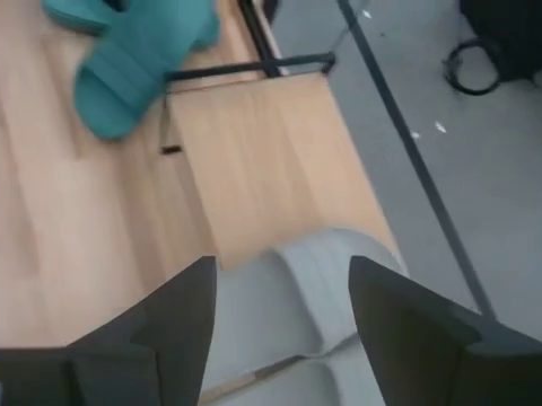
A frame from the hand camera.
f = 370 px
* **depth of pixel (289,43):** 1.73 metres.
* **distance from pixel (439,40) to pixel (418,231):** 1.12 metres.
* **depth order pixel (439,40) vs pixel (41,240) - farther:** Pixel (439,40).
